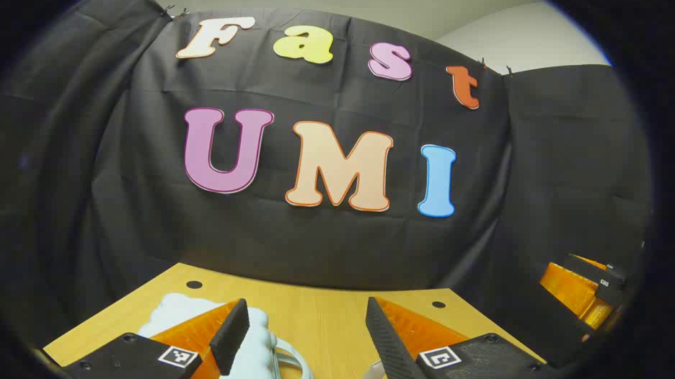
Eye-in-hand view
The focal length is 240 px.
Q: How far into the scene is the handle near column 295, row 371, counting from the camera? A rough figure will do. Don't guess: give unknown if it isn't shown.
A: approx. 32 centimeters
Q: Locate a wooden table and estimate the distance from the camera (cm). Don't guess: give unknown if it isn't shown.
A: column 325, row 320, 54 centimeters
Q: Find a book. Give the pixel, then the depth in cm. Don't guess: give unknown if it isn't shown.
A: unknown
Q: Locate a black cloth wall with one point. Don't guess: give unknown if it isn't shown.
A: column 296, row 241
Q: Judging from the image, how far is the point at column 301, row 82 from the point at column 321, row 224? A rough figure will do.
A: approx. 54 centimeters
